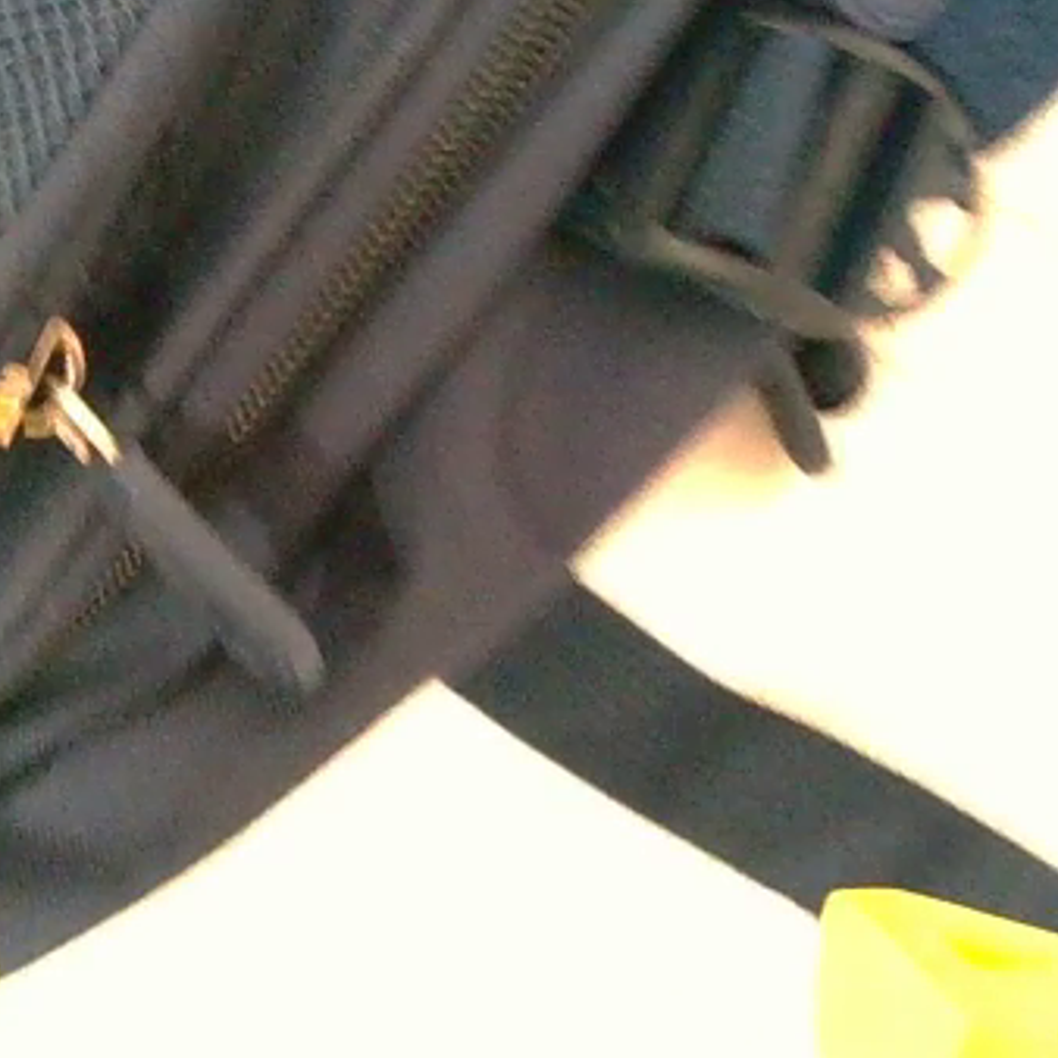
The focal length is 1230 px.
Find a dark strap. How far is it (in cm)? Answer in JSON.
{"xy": [802, 793], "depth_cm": 17.4}
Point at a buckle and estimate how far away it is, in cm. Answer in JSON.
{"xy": [802, 183], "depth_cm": 13.2}
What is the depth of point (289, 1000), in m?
0.171
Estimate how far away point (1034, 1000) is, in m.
0.072
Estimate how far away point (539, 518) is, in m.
0.146
